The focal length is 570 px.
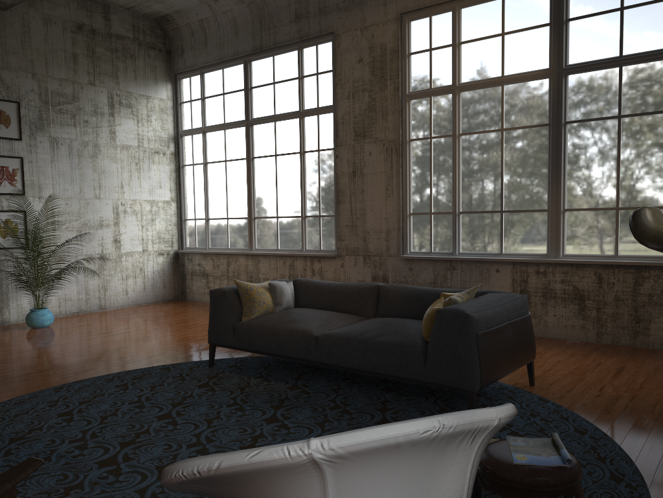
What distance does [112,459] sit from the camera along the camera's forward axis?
3.62 metres

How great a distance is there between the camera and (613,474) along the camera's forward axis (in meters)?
3.29

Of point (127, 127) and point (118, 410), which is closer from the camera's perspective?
point (118, 410)

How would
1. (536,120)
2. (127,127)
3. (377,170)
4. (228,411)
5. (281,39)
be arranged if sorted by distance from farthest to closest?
1. (127,127)
2. (281,39)
3. (377,170)
4. (536,120)
5. (228,411)

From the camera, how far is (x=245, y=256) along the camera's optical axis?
1016cm

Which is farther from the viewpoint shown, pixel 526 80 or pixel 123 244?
pixel 123 244

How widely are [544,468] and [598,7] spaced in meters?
6.09

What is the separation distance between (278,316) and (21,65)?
6.39 m

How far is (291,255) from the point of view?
9.51 metres

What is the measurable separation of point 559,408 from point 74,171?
830cm

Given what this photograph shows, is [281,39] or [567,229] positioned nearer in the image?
[567,229]

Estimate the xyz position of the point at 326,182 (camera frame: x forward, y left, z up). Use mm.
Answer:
(9057, 77, 1340)

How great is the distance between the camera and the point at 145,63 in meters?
10.5

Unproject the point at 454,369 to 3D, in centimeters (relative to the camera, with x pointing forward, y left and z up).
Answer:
(413, -89, -73)

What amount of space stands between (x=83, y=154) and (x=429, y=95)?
5.78m

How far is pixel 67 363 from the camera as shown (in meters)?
6.20

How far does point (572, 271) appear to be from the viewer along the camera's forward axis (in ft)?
22.5

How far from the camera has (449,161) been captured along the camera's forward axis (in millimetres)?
7787

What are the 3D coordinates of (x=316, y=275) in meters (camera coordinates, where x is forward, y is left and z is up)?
(9.22, 0.23, -0.13)

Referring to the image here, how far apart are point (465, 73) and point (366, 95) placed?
1516 millimetres

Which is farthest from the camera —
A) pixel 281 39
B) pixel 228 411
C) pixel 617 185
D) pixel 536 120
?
pixel 281 39

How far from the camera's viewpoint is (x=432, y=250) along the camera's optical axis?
804 centimetres

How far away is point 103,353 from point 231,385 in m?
2.23
